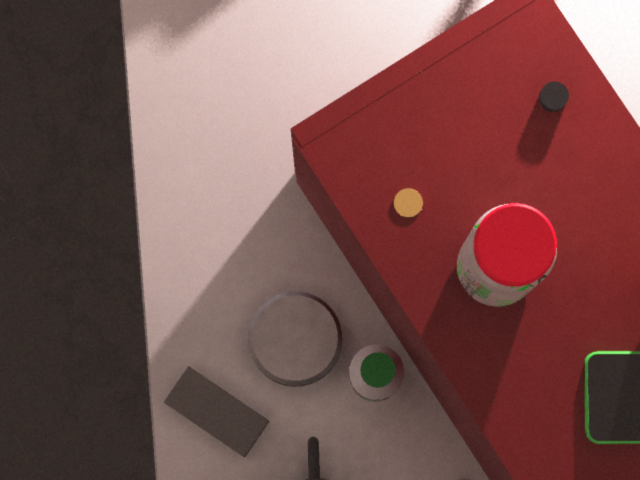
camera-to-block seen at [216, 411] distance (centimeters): 155
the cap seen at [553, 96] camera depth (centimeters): 139
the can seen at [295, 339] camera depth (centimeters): 155
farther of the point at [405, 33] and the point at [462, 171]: point at [405, 33]
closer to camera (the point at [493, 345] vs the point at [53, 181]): point at [493, 345]
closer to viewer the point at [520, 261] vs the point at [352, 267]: point at [520, 261]
